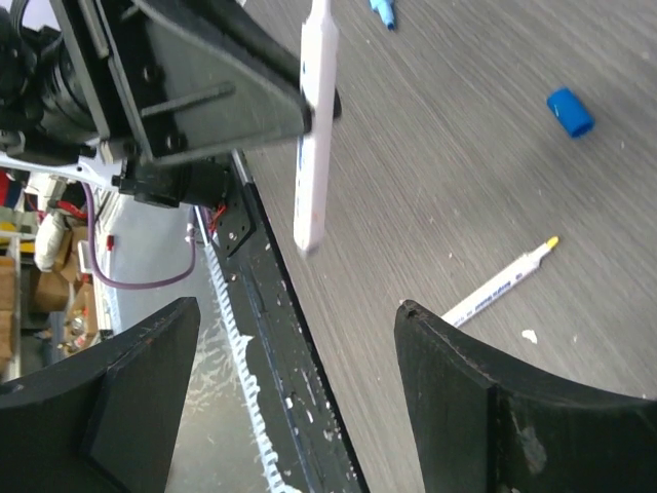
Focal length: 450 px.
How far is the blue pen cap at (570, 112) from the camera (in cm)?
29.4
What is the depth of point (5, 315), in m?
3.540
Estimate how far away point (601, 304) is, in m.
0.267
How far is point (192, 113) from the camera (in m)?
0.187
